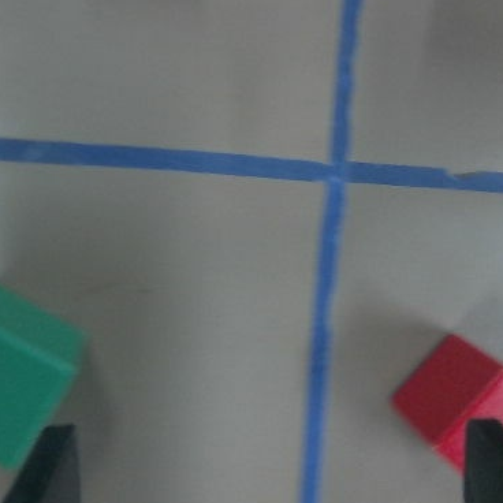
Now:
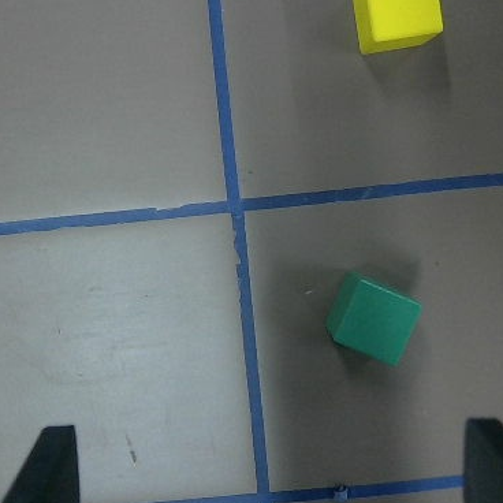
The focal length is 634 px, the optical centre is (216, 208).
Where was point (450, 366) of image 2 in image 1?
[138, 462]
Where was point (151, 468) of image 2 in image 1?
out of view
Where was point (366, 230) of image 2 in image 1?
[26, 218]
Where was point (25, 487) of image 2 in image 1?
on the gripper
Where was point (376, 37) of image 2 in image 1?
out of view
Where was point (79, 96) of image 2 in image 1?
out of view
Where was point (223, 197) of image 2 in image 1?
out of view
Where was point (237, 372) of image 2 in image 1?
out of view
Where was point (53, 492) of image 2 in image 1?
on the gripper
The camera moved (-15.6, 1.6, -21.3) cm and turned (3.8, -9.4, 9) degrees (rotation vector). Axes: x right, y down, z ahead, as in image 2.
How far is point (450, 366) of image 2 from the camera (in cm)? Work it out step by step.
Match in image 1: (138, 462)
Lens distortion: small
Corrected for the turn = (138, 462) rotated by (-3.8, 9.4, -9) degrees = (286, 513)
Disparity in x = 286 - 450 = -164 px
Pixels from centre = 286 - 216 = 70 px
Depth = (focal length * move right - pixels from centre * move ahead) / disparity = (634 * (-15.6) - 70 * (-21.3)) / (-164) = (-9890.4 - (-1491)) / (-164) = -8399.4 / (-164) = 51.2 cm
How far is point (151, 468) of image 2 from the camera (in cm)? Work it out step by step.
Match in image 1: out of view, so can't triangulate
Depth by eye ≈ 52.2 cm
